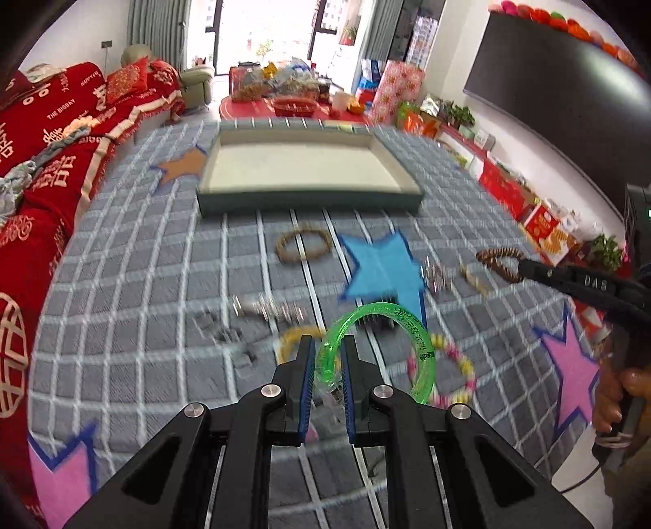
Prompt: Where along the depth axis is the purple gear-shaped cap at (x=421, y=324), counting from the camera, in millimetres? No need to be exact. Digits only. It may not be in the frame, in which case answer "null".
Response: null

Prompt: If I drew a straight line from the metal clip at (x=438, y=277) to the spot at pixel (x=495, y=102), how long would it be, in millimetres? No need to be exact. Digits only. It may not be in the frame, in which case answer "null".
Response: 2268

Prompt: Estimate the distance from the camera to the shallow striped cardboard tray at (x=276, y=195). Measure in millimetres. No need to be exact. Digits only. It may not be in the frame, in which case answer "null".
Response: null

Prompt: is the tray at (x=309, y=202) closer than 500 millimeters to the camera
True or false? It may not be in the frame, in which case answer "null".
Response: true

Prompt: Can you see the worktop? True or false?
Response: true

